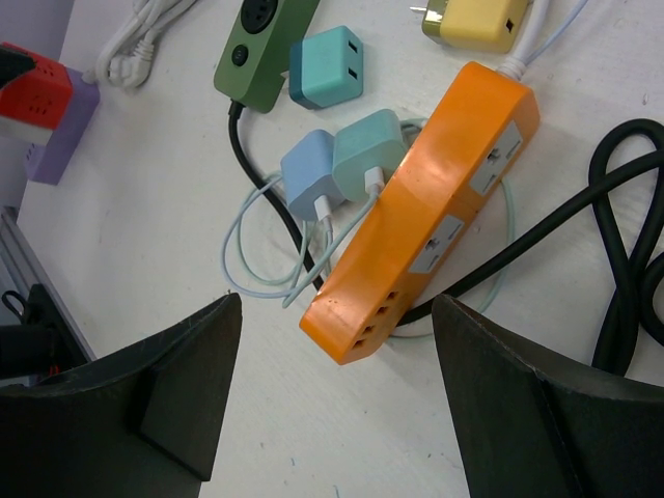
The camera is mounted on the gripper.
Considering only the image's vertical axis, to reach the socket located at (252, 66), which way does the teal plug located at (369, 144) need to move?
up
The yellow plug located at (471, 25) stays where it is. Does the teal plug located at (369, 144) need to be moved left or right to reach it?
right
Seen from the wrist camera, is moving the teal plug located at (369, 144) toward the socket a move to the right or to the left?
left
